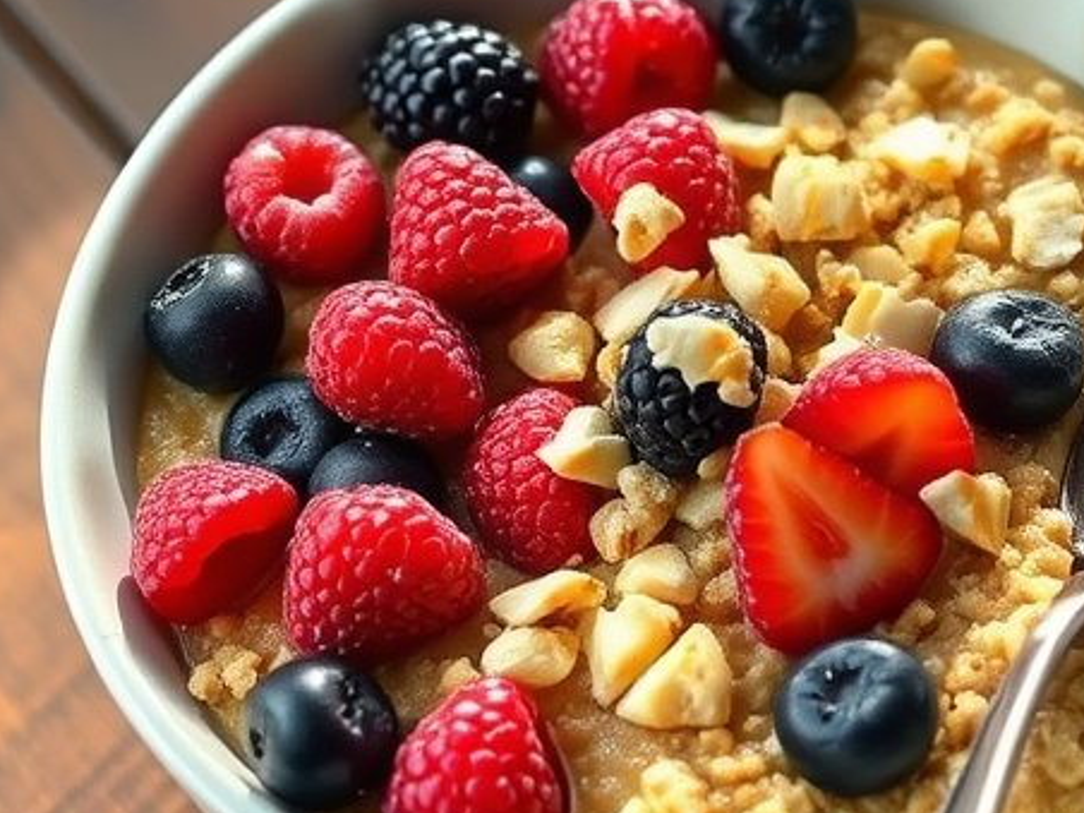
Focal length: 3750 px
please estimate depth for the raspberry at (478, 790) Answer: Its depth is about 43.5 centimeters.
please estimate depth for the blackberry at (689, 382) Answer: Its depth is about 45.7 centimeters.
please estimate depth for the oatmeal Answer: Its depth is about 45.3 centimeters.
